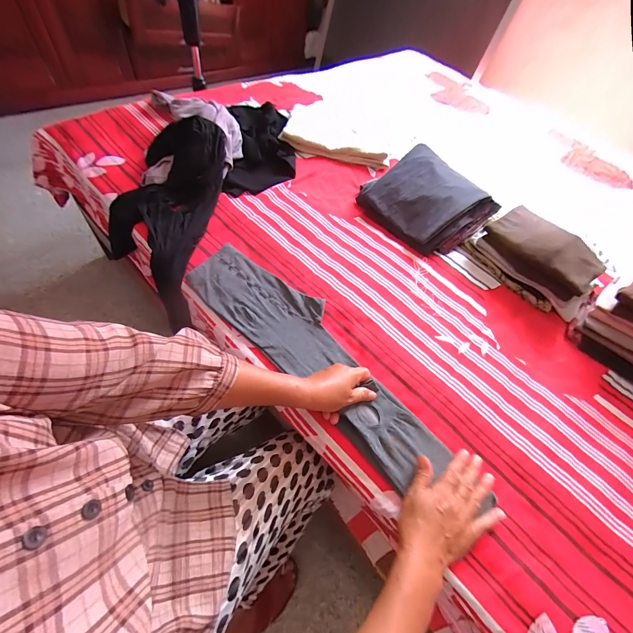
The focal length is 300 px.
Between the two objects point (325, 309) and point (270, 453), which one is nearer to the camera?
point (270, 453)

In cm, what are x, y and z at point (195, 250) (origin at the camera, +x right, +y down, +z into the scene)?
(-25.2, -13.7, 63.3)

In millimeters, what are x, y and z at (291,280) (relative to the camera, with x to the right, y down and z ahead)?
(-51, -73, 617)

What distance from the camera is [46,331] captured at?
0.836 ft

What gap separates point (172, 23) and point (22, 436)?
2641 millimetres

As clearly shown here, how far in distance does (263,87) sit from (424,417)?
4.032 ft

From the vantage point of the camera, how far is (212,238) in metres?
0.66

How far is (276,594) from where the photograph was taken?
68.0 cm

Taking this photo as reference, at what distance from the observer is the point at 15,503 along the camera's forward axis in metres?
0.20

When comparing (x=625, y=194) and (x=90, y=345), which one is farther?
(x=625, y=194)

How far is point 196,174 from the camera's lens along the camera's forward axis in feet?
2.24

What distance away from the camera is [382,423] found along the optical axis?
0.48m

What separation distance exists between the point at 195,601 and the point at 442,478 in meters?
0.34

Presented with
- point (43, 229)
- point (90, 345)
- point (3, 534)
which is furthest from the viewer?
point (43, 229)

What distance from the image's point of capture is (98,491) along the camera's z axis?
23.4 centimetres

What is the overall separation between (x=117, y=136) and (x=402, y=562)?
1072mm

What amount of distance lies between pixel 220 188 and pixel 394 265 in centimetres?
45.1

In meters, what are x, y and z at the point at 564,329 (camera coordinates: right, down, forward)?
(0.529, 0.028, 0.649)

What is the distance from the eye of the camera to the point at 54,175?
853mm

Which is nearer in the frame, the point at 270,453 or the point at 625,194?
the point at 270,453

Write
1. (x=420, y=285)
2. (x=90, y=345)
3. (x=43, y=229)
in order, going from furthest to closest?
1. (x=43, y=229)
2. (x=420, y=285)
3. (x=90, y=345)

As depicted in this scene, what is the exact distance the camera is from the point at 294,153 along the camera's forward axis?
0.86 meters

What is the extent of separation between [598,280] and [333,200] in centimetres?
66.1
